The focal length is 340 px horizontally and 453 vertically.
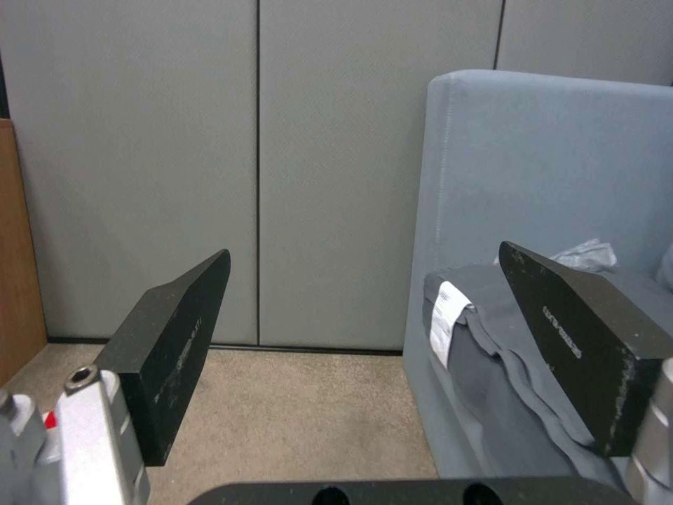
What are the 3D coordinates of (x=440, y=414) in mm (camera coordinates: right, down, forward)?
(195, 230, 645)

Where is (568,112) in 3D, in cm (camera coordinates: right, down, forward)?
(45.5, -20.8, 66.7)

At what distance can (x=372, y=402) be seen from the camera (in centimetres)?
79.8

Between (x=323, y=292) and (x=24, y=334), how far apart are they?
722 millimetres

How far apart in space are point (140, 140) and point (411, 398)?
776 mm

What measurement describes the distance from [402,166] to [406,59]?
0.584 feet

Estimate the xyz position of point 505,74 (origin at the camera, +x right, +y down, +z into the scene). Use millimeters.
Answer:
(327, -261, 660)

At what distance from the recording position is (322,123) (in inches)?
30.31

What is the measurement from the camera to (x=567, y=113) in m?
0.668

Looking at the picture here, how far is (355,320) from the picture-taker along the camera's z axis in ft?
3.000

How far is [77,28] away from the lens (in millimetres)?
704

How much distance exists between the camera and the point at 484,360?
1.338 ft

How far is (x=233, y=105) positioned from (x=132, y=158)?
0.832ft

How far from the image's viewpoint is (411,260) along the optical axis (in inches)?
34.61

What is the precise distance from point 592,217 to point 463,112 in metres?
0.338

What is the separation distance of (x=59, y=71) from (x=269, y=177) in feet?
1.547

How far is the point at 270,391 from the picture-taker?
79.8cm

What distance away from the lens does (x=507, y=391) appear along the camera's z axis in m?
0.365
